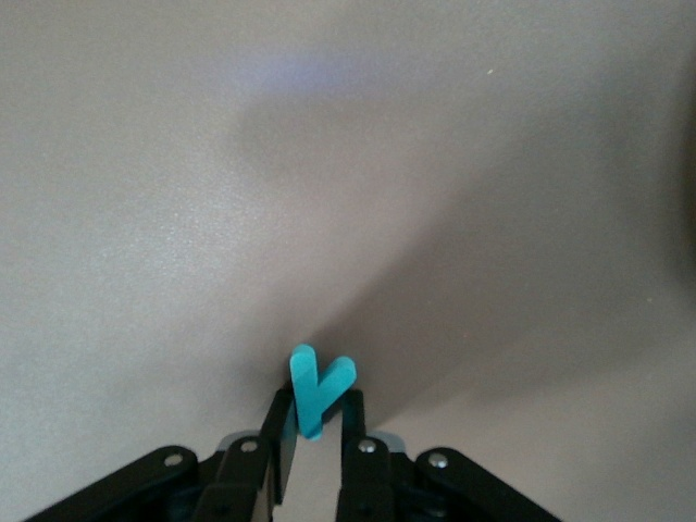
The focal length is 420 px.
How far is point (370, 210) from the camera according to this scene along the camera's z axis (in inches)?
5.61

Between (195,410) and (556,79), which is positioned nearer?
(556,79)

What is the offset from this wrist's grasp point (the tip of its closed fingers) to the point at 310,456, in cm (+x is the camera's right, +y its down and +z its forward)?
(-0.5, 1.6, 0.1)

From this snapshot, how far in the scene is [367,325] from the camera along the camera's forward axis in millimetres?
152

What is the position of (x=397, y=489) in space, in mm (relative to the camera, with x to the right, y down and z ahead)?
(12, 58, 106)

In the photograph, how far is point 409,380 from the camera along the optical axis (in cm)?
15.7

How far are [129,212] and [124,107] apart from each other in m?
0.03

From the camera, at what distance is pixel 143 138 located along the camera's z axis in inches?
5.38

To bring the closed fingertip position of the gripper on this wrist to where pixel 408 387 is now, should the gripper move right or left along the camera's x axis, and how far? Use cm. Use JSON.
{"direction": "right", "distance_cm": 3.2}

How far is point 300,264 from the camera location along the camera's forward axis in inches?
5.77

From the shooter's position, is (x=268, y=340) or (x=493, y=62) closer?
(x=493, y=62)

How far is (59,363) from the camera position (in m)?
0.15

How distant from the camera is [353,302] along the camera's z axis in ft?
0.49

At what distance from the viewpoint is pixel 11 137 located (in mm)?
136

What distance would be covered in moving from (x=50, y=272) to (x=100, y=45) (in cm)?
7.8

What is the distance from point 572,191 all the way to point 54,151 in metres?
0.17

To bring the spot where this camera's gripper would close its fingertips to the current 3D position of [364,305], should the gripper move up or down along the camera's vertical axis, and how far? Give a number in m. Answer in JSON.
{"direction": "up", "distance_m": 0.045}

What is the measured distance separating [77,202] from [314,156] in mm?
82

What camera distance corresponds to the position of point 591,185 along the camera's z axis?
14.1cm

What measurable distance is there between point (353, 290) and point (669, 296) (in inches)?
4.46

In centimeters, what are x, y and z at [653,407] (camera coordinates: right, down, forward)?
(11.6, 5.5, 16.0)

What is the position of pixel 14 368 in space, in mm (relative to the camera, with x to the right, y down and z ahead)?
(-125, 39, 155)

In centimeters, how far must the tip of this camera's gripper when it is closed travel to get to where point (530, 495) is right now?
9.1

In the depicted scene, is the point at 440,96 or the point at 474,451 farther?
the point at 474,451

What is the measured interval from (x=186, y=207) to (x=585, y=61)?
138mm
